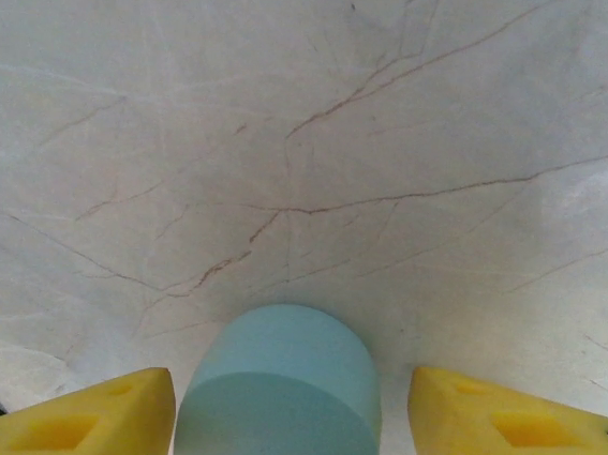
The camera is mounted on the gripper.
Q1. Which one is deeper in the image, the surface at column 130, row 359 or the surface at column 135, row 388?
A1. the surface at column 130, row 359

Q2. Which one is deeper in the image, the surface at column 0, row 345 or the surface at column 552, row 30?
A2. the surface at column 0, row 345

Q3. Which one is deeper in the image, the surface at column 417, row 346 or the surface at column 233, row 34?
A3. the surface at column 417, row 346

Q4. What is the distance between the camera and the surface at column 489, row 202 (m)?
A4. 0.077 meters

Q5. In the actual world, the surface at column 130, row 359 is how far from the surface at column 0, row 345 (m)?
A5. 0.042 meters

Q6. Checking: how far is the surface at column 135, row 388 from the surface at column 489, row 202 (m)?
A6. 0.073 meters

